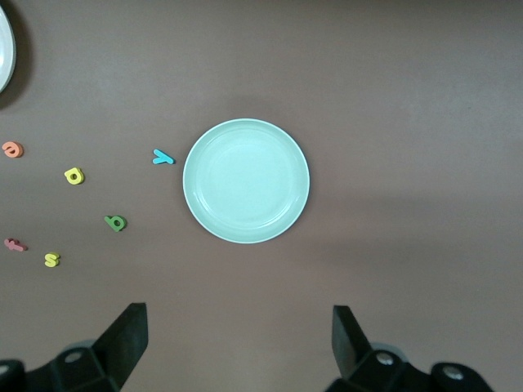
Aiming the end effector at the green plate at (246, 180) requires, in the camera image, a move up.
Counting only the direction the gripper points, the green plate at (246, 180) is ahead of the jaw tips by 35.9 centimetres.
